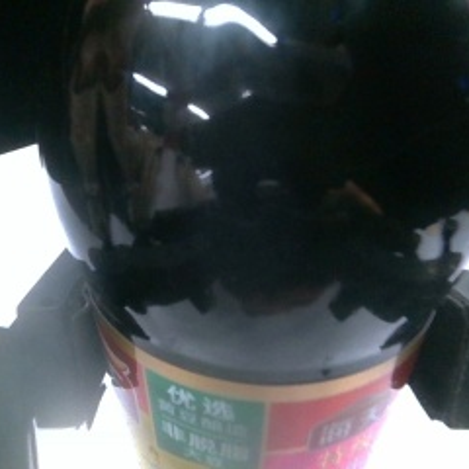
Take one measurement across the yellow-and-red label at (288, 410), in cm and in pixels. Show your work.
True size ≈ 4.5 cm
Endpoints: (119, 394), (381, 419)
Apparent size = √((381 − 119)² + (419 − 394)²) = 263 px
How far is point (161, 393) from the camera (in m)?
0.063
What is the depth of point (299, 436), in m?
0.064
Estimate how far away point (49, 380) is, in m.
0.071
